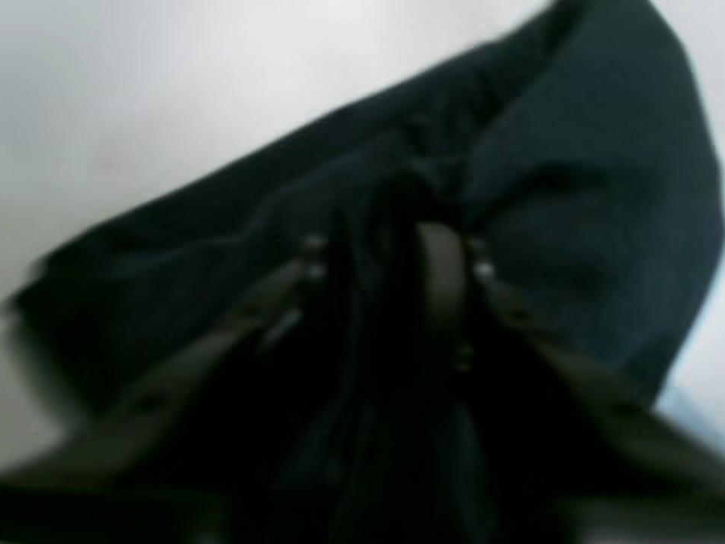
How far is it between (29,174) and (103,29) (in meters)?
0.046

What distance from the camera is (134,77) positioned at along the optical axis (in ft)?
0.400

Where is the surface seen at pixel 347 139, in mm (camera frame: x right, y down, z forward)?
(-5, -44, 138)

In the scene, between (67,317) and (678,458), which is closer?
(678,458)

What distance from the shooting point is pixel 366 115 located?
0.142 meters

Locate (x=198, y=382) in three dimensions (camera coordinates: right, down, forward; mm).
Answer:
(-26, 18, 67)

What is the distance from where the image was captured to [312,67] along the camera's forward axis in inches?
5.56

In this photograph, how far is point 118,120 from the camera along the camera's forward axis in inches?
4.74

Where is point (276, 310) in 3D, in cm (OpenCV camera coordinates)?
(-1.8, 0.8, 8.8)

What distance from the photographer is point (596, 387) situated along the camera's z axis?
0.207 feet

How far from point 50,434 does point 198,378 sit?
0.076 meters

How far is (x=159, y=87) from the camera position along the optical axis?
0.124m

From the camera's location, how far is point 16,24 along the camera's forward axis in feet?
0.369

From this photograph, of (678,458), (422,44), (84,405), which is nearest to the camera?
(678,458)

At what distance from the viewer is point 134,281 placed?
0.111 metres

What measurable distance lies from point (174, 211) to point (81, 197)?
24 millimetres

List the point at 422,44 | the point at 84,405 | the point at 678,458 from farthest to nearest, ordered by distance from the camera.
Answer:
the point at 422,44 > the point at 84,405 > the point at 678,458

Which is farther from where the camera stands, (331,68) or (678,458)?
(331,68)

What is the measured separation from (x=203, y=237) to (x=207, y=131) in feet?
0.114

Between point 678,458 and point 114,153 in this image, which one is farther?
point 114,153

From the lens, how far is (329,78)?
14.3 cm
